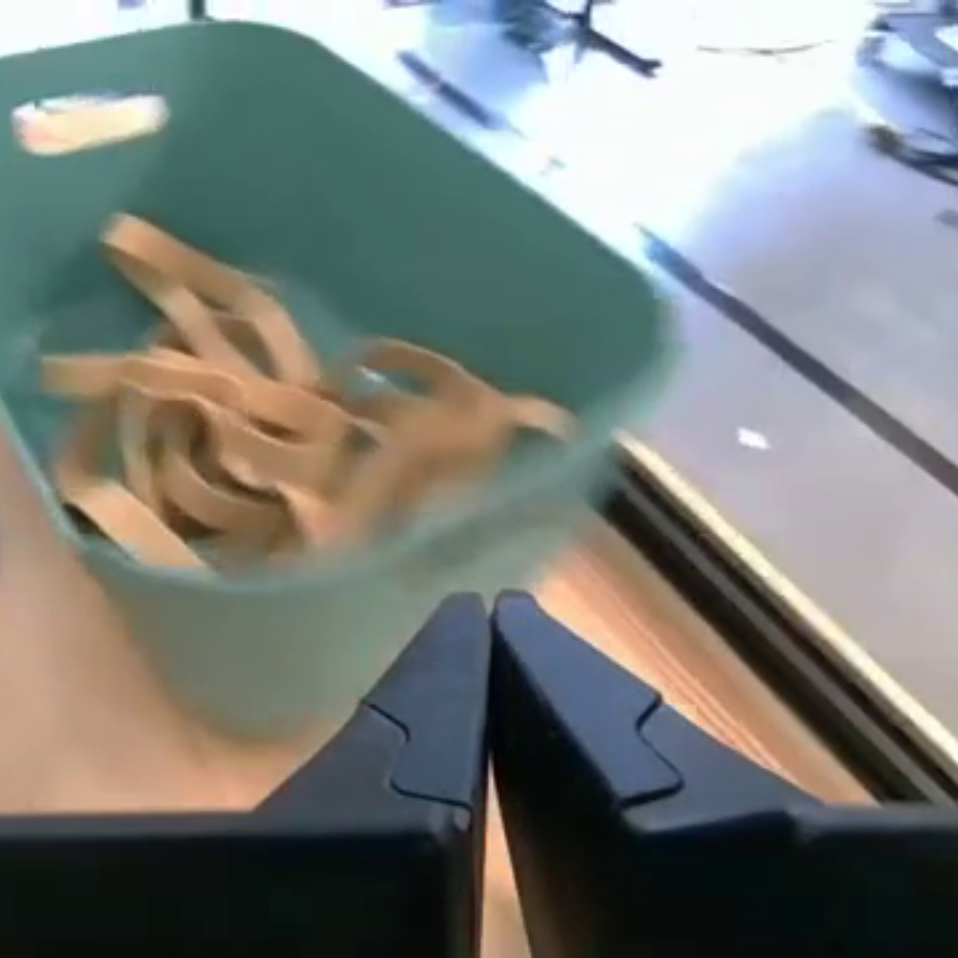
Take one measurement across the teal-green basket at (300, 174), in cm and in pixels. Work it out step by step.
True span ≈ 21.1 cm
Edge pixels: (28, 463), (472, 152)
Span in the image = √((472 − 28)² + (463 − 152)²) = 542 px
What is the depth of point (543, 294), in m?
0.308
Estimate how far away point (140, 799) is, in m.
0.267
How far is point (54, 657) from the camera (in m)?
0.296
